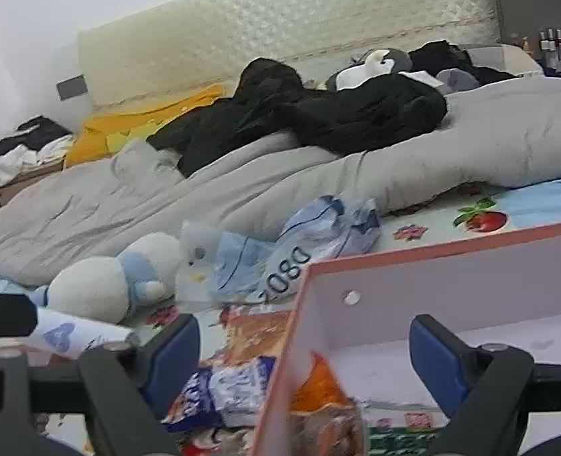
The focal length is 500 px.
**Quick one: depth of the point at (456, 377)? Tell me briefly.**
Roughly 0.3 feet from the viewpoint.

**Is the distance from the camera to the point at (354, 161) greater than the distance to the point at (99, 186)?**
No.

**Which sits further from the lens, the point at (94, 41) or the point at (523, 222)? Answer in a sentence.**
I think the point at (94, 41).

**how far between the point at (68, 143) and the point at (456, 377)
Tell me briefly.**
About 7.1 feet.

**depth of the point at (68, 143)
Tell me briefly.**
Roughly 6.6 feet from the viewpoint.

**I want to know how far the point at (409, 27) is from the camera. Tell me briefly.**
6.0 feet or so.

